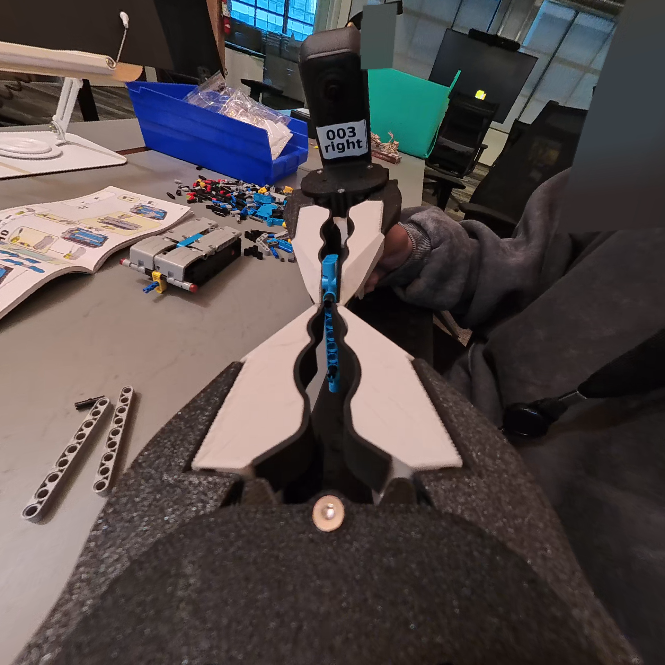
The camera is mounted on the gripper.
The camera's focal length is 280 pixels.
(1) I'd like the distance from the camera to pixel column 200, row 400. I need it in cm. No need to be exact.
Solution: 8 cm.
(2) If I'm looking through this camera, how far away is pixel column 13, row 221 in cm? No need to be exact.
Solution: 29 cm.
(3) Out of pixel column 81, row 420 and pixel column 662, row 570, which one is the farther away?
Solution: Pixel column 81, row 420.
(4) how far away is pixel column 81, row 420 from pixel column 509, row 331
I need it in cm. No need to be exact.
Solution: 39 cm.
(5) Pixel column 500, row 354 is how far from the camera in cm? No need to be exact.
Solution: 31 cm.
